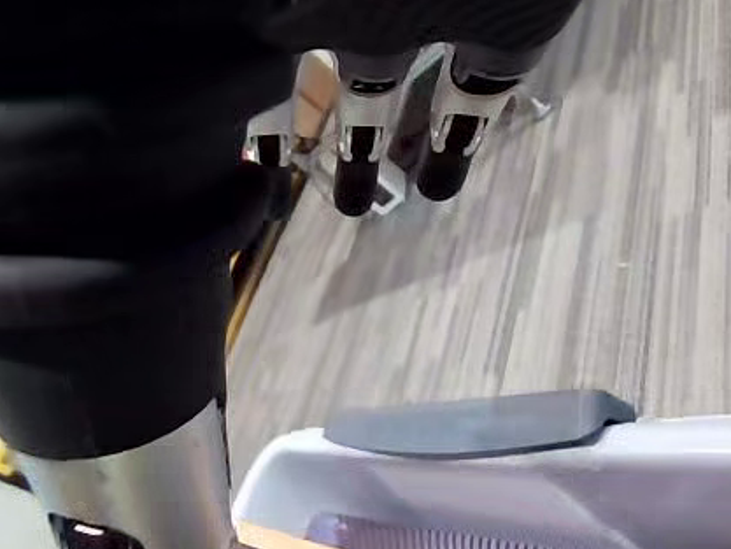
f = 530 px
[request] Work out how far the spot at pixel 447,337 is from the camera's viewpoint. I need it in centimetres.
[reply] 113.5 cm
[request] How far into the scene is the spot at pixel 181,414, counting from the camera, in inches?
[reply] 2.5 in
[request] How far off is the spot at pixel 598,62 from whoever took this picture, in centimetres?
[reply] 129.9 cm
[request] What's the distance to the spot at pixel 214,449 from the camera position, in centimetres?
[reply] 7.3 cm
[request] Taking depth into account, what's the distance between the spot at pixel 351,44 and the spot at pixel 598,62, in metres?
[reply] 1.390 m
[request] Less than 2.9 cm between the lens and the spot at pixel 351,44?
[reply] no
